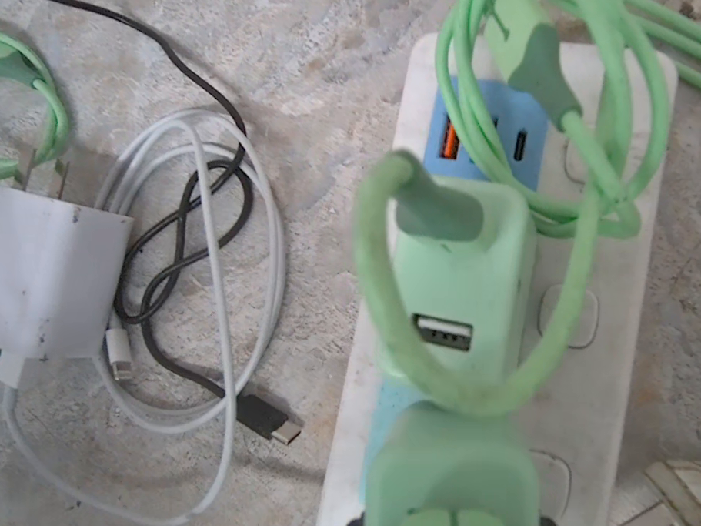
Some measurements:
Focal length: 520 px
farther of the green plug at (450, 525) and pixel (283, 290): Pixel (283, 290).
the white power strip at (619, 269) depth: 0.13 meters.
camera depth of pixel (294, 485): 0.19 meters.
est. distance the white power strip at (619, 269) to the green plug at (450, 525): 0.09 meters.
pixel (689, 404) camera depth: 0.14 meters.
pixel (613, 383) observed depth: 0.12 meters.
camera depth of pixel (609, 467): 0.12 meters.
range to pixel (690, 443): 0.14 meters.
